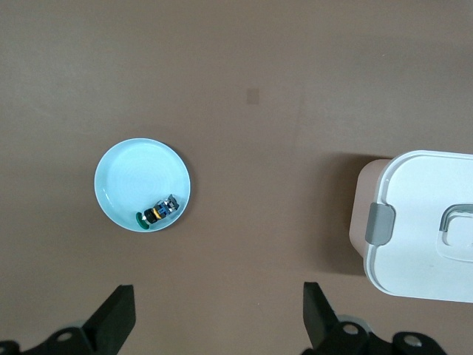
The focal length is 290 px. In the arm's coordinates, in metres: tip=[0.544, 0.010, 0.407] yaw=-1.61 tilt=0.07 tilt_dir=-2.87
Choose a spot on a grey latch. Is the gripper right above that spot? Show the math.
Grey latch: pixel (381, 216)
Going straight down, the gripper lands at: (229, 179)
Gap right in the image: about 0.231 m
Gap up in the image: about -0.038 m
Image right, in the arm's axes = (cos(yaw), sin(yaw)) = (cos(-1.61), sin(-1.61)) = (-0.039, -0.999)
Image up, in the arm's axes = (-sin(yaw), cos(yaw)) = (0.999, -0.039)
Move = gap right * image right + gap up * image up = 0.231 * (-0.039, -0.999) + (-0.038) * (0.999, -0.039) = (-0.047, -0.229) m
Target = tip + move = (0.544, 0.010) + (-0.047, -0.229) = (0.497, -0.219) m
Distance to move = sqrt((-0.047)^2 + (-0.229)^2) = 0.234 m
Lined up (within 0.02 m)? 0.234 >= 0.02, so no
